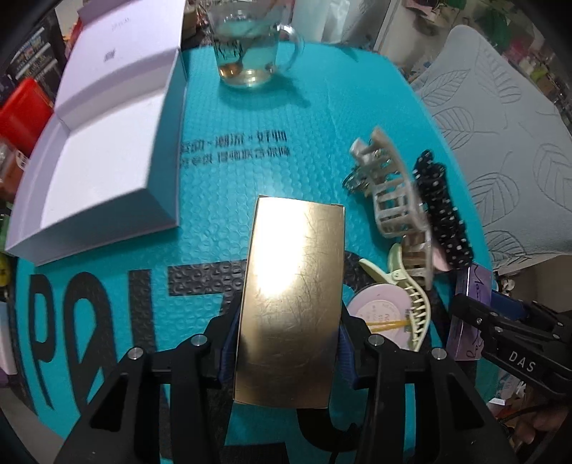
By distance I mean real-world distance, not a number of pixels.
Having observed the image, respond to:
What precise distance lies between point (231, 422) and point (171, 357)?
10.3cm

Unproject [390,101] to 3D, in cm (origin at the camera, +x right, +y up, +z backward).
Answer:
(14.5, 19.3, -23.1)

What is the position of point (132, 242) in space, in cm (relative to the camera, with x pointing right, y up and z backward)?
(-12.8, -0.1, -15.2)

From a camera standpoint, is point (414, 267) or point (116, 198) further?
point (414, 267)

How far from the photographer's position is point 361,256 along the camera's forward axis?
165mm

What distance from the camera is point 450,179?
20.0 centimetres

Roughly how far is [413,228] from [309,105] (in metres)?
0.178

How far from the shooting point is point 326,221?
0.334 feet

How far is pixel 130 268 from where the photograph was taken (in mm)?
146

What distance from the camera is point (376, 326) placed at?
130mm

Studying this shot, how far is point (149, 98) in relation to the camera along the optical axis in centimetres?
20.3

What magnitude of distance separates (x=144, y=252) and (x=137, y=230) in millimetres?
19

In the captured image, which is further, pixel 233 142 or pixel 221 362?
pixel 233 142

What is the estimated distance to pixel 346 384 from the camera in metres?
0.134

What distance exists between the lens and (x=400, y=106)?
23.0cm

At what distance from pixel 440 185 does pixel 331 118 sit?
0.143 metres

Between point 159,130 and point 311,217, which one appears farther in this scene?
point 159,130
